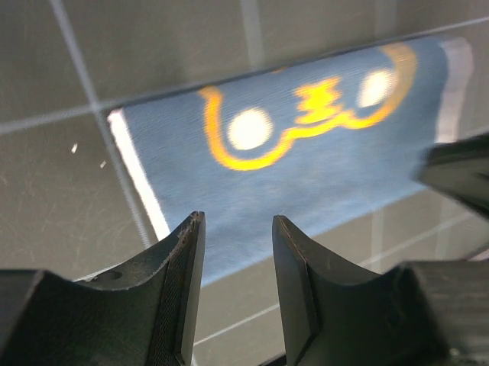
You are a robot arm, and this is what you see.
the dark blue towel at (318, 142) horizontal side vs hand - right
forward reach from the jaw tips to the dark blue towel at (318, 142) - 7.8 centimetres
